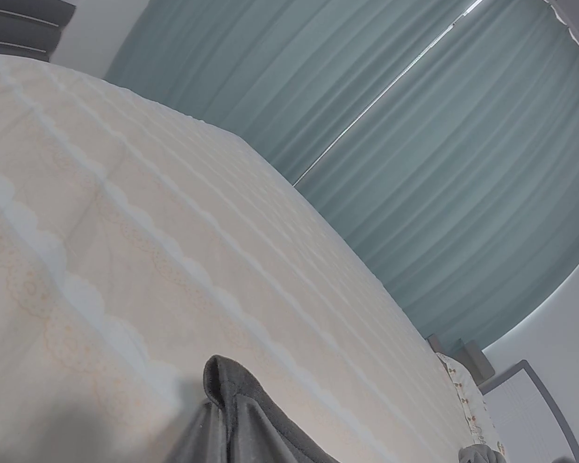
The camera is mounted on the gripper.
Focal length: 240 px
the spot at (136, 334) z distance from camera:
0.09 metres
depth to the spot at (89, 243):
0.10 metres
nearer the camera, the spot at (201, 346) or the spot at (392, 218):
the spot at (201, 346)
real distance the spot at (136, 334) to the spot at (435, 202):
1.53 metres
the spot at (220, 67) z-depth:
1.34 metres
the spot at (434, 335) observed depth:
1.49 metres
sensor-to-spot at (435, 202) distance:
1.31 metres
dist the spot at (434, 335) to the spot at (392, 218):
0.86 metres
